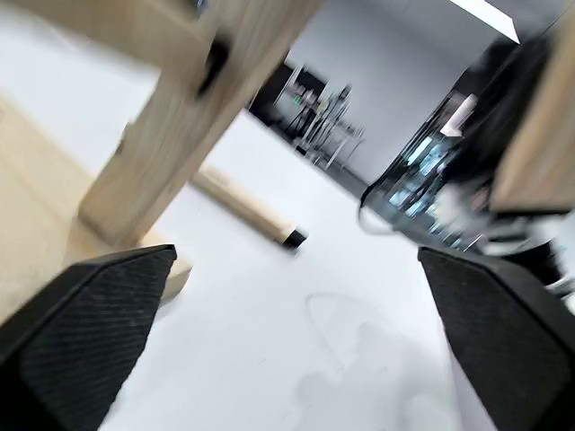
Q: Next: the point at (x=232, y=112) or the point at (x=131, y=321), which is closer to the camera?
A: The point at (x=131, y=321).
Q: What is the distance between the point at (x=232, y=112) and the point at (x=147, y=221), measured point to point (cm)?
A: Approximately 8.6 centimetres.
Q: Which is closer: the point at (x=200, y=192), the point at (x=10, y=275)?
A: The point at (x=10, y=275).
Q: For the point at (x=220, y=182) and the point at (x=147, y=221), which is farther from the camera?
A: The point at (x=220, y=182).
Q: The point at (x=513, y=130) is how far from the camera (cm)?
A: Approximately 16.9 centimetres.
